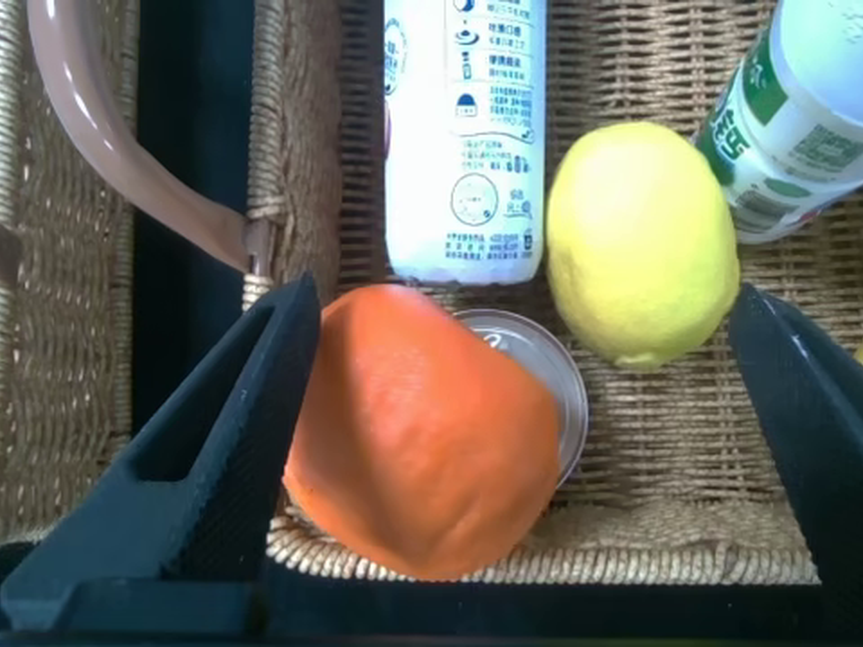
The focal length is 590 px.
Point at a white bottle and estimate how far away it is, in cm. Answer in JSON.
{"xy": [464, 135], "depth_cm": 16.2}
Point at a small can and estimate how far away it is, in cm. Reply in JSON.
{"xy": [540, 351], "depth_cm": 18.5}
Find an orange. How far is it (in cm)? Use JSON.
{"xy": [423, 432], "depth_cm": 11.6}
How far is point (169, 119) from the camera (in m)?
0.246
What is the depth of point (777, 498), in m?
0.215
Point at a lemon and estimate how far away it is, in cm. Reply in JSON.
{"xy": [639, 243], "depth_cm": 17.3}
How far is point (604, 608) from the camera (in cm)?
22.0
